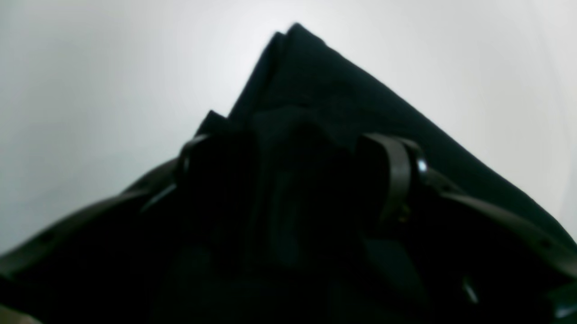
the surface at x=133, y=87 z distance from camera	5.4 inches
